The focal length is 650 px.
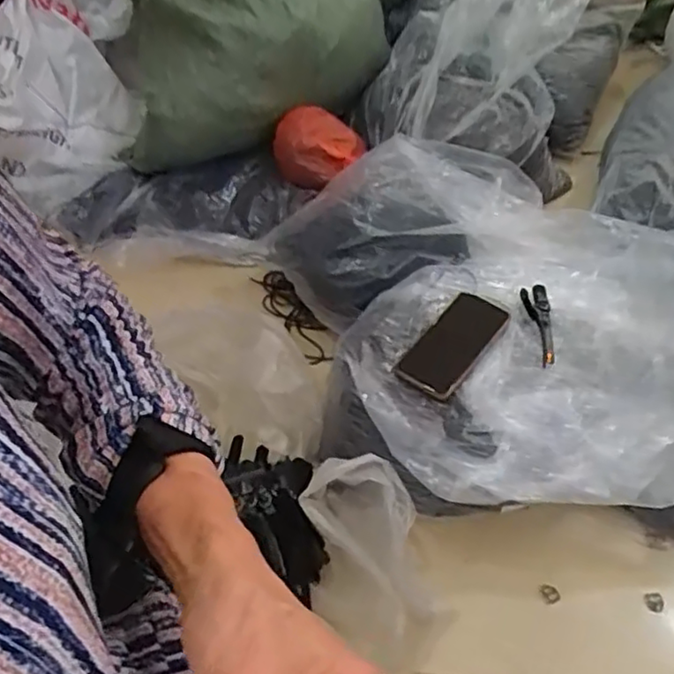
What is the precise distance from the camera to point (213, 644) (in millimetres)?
251

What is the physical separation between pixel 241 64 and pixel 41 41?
0.425 meters

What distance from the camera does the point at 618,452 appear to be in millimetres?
704

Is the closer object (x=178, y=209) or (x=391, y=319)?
(x=391, y=319)

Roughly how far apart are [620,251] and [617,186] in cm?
19.1

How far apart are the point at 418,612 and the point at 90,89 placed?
113.1cm

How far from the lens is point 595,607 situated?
2.536 ft

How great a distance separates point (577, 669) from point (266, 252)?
78.1 cm

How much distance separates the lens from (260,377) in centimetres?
87.3

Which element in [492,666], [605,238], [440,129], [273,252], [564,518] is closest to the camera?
[492,666]

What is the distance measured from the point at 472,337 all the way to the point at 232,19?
2.204 feet

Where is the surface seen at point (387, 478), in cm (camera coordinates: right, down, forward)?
(5.8, 16.3, 74.5)

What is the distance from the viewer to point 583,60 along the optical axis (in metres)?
1.508

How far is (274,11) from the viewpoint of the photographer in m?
1.097

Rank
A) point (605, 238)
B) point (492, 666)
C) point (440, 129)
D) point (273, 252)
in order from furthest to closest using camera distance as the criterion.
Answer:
1. point (440, 129)
2. point (273, 252)
3. point (605, 238)
4. point (492, 666)

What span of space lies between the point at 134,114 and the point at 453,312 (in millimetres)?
834

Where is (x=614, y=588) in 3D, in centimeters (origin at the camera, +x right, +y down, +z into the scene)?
(33.7, 30.6, 78.6)

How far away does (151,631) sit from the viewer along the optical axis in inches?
13.34

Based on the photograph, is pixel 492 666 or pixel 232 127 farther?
pixel 232 127

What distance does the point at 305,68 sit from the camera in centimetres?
116.8

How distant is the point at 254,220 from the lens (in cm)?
119.1

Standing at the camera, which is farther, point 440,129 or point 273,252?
point 440,129

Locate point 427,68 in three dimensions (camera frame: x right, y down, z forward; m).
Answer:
(0.180, -0.535, 1.288)
